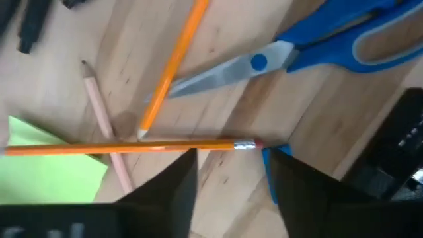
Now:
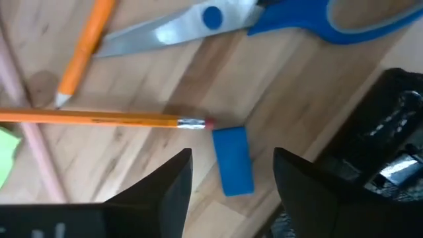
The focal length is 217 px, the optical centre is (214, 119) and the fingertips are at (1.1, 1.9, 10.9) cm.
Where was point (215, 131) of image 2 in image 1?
[265, 149]
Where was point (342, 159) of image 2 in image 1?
[377, 167]
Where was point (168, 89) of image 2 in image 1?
[223, 118]
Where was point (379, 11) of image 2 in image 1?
[395, 45]
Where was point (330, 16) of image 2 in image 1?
[355, 52]
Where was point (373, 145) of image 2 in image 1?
[403, 151]
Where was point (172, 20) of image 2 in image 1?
[226, 66]
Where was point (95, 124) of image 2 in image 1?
[163, 151]
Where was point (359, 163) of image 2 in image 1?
[391, 169]
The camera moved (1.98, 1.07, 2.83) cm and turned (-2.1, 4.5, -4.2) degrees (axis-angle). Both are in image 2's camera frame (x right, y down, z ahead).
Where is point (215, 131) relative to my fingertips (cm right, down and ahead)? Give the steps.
Match in image 1: (265, 149)
Lens distortion: small
Without the rotation = (265, 149) rotated by (2.1, -4.5, 4.2) degrees = (245, 144)
Shift in x = 245 - 215 = 30 px
Pixels from centre = 245 - 214 = 31 px
Depth = (focal length * move right - pixels from centre * move ahead) / shift = (217 * 1.98 - 31 * 2.83) / 30 = (429.66 - 87.73) / 30 = 341.93 / 30 = 11.4 cm
Right of the camera = (x - centre x) * depth / focal length = (215 - 214) * 11.4 / 217 = 0.1 cm
Down from the camera = (y - centre y) * depth / focal length = (131 - 119) * 11.4 / 217 = 0.6 cm
Offset = (right, down, depth) - fingertips = (0.1, 0.6, 11.4) - (1.1, 1.9, 10.9) = (-1.0, -1.3, 0.5) cm
Between the fingers? maybe
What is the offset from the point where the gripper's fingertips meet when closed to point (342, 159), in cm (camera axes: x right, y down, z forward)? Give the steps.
Match in image 1: (377, 167)
Lens distortion: small
Without the rotation = (377, 167) rotated by (2.1, -4.5, 4.2) degrees = (347, 167)
Shift in y = 167 - 159 = 8 px, too small to triangulate
Depth by eye ≈ 12.0 cm
Right of the camera ≈ 7.2 cm
Down from the camera ≈ 2.3 cm
Offset = (right, down, depth) - fingertips = (7.2, 2.3, 12.0) - (1.1, 1.9, 10.9) = (6.1, 0.4, 1.1) cm
Between the fingers? no
